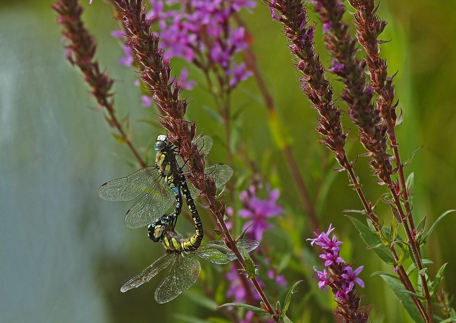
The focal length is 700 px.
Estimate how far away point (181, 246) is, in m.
0.414
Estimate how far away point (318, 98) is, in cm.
33.3
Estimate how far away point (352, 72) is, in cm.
31.7
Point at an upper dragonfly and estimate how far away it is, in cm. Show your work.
Pixel: (158, 183)
Opposite edges: (106, 199), (211, 146)
Size in the image = √((211 - 106)² + (199 - 146)²) = 118 px
True size ≈ 7.3 cm
Depth = focal length × true size / size in the image = 700 × 7.3 / 118 = 43.3 cm
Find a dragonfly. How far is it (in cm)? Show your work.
Pixel: (183, 264)
Opposite edges: (120, 290), (256, 240)
Size in the image = √((256 - 120)² + (290 - 240)²) = 145 px
True size ≈ 8.6 cm
Depth = focal length × true size / size in the image = 700 × 8.6 / 145 = 41.5 cm
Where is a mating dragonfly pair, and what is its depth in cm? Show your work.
Pixel: (163, 225)
Opposite edges: (158, 136), (183, 290)
Size in the image = √((183 - 158)² + (290 - 136)²) = 156 px
True size ≈ 9.3 cm
Depth = focal length × true size / size in the image = 700 × 9.3 / 156 = 41.7 cm
